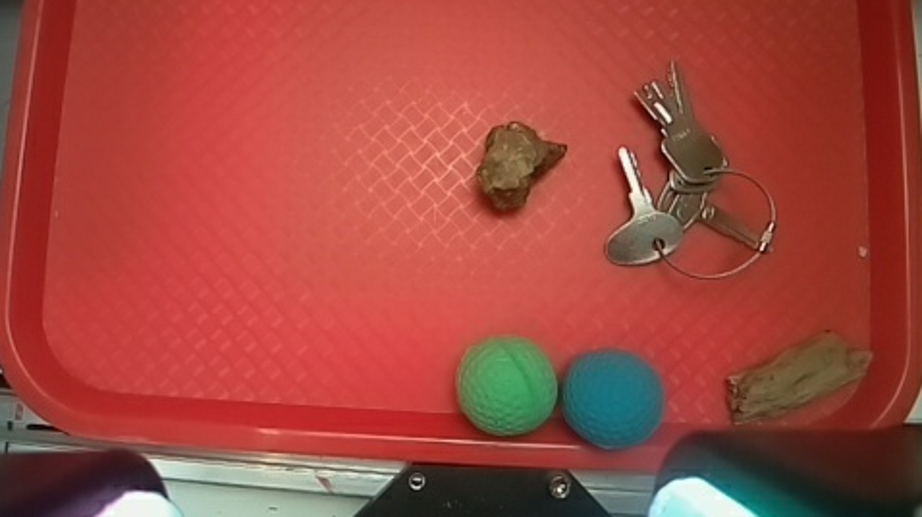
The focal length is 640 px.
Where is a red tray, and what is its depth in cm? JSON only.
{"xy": [271, 4], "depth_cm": 30.3}
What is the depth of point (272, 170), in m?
0.30
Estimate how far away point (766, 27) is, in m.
0.30
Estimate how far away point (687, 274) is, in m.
0.28
